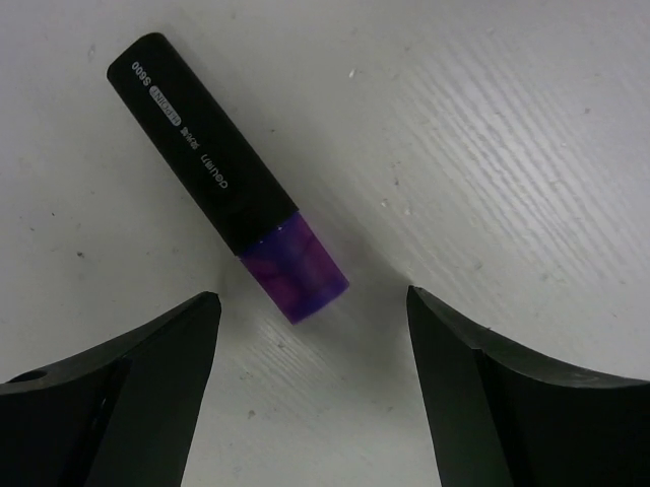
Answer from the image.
Q1. Which of the spot at pixel (254, 393) or the spot at pixel (427, 374) is the shorter distance from the camera? Answer in a sentence.
A1. In the depth comparison of the spot at pixel (254, 393) and the spot at pixel (427, 374), the closer one is the spot at pixel (427, 374).

Q2. Measure the spot at pixel (82, 262) to the spot at pixel (493, 73), straight line. Answer in a sentence.
A2. The estimated distance from the spot at pixel (493, 73) to the spot at pixel (82, 262) is 16.5 centimeters.

Q3. Estimate the distance that separates the spot at pixel (526, 337) and the spot at pixel (427, 374). Answer in a sentence.
A3. As the crow flies, the spot at pixel (526, 337) to the spot at pixel (427, 374) is 5.8 centimeters.

Q4. How far apart are the spot at pixel (254, 393) and the spot at pixel (407, 122) in real space, point to point? Answer in a sentence.
A4. distance from the spot at pixel (254, 393) to the spot at pixel (407, 122) is roughly 12.2 centimeters

Q5. Estimate the distance between the camera and the spot at pixel (526, 337). Answer in a sentence.
A5. The spot at pixel (526, 337) appears at a camera distance of 15.5 centimeters.

Q6. What's the range from the camera to the spot at pixel (421, 404)? Answer in a sentence.
A6. Relative to the camera, the spot at pixel (421, 404) sits at a depth of 16.4 centimeters.

